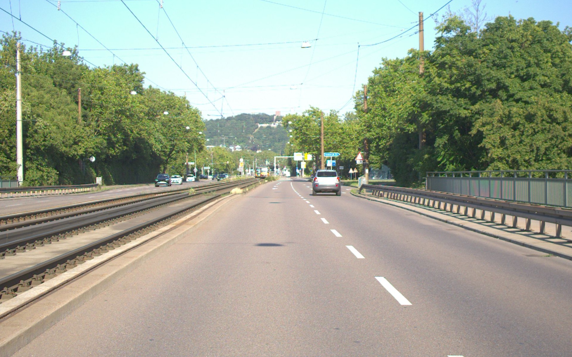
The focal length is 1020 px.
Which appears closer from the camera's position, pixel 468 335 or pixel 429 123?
pixel 468 335

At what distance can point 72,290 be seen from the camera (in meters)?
11.2

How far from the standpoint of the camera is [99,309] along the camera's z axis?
425 inches

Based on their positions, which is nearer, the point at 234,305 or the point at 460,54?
the point at 234,305

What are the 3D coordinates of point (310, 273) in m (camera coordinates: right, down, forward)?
(0.35, 1.35, 14.65)

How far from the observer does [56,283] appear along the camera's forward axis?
12.0m

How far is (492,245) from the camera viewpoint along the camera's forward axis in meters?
20.6

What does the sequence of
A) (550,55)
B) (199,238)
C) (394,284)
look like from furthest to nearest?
(550,55)
(199,238)
(394,284)

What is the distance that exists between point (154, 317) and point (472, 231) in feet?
52.7

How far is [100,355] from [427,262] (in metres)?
9.03

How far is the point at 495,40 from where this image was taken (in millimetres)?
60709

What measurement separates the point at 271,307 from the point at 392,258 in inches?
253

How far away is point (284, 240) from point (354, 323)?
1113 centimetres

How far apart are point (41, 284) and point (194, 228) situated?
1071cm

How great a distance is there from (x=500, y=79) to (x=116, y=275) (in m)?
48.4

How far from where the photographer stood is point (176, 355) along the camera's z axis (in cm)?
838

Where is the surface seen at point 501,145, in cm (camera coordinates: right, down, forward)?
(1143, -172, 5434)

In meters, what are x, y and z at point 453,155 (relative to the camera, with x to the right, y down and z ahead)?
(10.37, -1.40, 63.27)

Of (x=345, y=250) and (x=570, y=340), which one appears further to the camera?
(x=345, y=250)

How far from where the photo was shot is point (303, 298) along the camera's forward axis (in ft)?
38.9

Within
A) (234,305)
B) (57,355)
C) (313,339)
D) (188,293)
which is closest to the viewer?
(57,355)

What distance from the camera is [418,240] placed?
2140 cm

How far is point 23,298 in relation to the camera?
1162 centimetres
